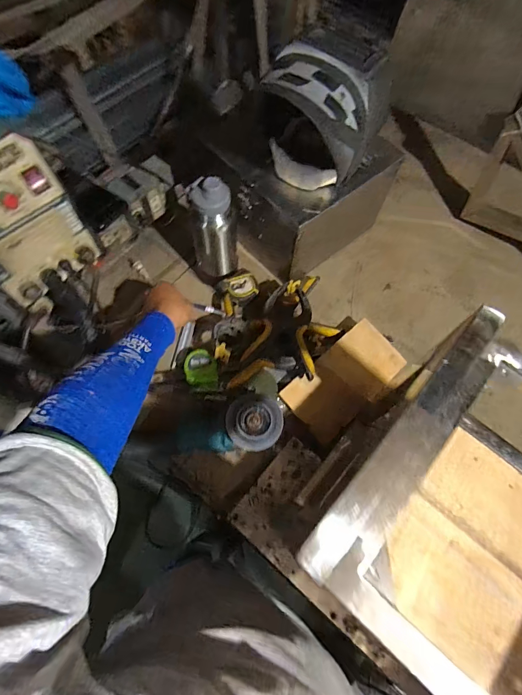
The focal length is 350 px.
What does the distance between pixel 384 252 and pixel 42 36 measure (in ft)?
2.97

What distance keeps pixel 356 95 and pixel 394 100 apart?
1434 mm

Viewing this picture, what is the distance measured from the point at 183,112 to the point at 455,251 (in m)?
1.09

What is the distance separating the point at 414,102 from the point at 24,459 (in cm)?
198.7

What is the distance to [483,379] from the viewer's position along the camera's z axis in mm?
347

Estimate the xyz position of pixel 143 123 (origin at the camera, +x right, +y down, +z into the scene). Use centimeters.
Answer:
(-46.6, -89.1, 140.8)

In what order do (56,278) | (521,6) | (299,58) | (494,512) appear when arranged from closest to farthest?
(494,512) < (299,58) < (56,278) < (521,6)

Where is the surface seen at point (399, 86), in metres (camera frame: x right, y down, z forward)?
(0.626, -1.179, 1.600)

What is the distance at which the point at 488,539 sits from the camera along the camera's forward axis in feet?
1.39

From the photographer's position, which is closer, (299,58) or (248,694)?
(248,694)

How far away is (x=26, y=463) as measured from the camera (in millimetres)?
271

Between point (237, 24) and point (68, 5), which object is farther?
point (237, 24)

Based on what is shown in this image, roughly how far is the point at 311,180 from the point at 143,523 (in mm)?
1249

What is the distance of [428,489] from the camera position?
1.451ft

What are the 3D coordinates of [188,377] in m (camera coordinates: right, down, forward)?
(-0.141, 0.058, 0.688)

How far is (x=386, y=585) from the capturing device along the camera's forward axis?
0.28m

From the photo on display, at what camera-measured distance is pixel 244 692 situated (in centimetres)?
27.1

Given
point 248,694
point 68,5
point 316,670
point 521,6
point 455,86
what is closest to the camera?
point 248,694

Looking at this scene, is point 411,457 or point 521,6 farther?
point 521,6

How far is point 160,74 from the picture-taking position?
56.06 inches

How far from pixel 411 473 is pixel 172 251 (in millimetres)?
732

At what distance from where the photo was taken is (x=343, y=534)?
0.28m

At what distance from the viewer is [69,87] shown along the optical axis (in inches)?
47.79
